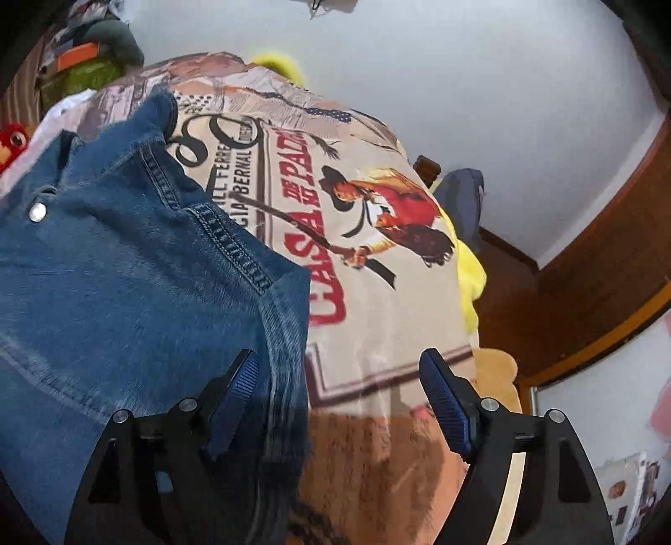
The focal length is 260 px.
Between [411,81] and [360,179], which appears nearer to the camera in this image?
[360,179]

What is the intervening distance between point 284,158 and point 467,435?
0.244 meters

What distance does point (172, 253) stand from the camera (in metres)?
0.120

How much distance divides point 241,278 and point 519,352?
1.410m

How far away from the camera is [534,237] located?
142.3 cm

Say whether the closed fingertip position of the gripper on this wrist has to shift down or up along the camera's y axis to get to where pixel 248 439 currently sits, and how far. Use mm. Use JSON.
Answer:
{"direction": "down", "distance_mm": 34}

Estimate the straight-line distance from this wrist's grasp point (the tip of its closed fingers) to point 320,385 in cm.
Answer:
3.1

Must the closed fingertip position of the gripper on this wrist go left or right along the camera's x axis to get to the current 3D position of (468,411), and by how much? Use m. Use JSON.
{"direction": "right", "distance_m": 0.040}

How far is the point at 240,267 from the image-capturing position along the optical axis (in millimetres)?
137

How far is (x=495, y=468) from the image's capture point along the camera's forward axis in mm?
42

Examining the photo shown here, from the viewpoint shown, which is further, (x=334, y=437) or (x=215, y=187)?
(x=215, y=187)

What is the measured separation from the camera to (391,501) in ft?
0.357

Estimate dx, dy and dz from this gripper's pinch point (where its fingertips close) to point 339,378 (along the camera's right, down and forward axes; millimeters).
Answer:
(0, 22, 20)

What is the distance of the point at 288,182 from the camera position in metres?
0.204

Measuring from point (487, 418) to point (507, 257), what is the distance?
1.882m

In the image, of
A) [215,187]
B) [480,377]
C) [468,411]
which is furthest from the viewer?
[480,377]

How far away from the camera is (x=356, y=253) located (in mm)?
207

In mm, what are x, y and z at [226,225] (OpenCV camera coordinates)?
(-66, -34, 139)

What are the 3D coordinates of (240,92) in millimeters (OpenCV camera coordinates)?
(-164, -317, 318)

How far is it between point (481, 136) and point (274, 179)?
4.279 feet

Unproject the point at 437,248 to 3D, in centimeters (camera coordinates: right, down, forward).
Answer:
(10.3, -3.6, 25.3)

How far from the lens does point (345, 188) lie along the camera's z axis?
0.828 ft

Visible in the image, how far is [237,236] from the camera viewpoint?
14.1 cm

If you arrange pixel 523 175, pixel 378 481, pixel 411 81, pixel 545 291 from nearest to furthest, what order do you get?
pixel 378 481, pixel 411 81, pixel 523 175, pixel 545 291

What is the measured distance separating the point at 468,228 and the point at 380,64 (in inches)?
34.78

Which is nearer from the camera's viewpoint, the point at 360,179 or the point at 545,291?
the point at 360,179

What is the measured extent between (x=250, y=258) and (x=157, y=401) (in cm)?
9.2
